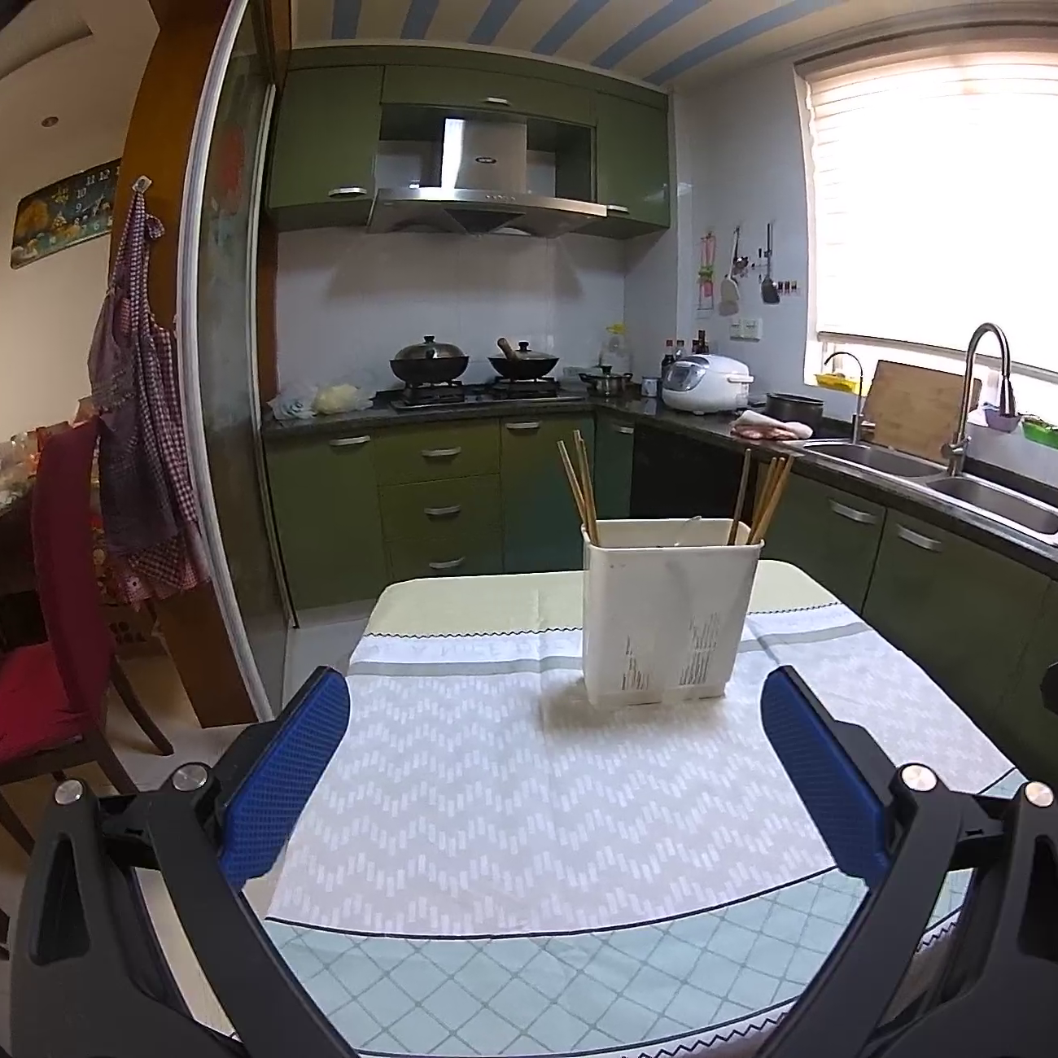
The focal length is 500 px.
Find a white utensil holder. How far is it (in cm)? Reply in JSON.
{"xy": [669, 592], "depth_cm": 38.7}
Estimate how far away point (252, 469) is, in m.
1.463
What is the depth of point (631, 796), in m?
0.335
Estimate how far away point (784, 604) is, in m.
0.604
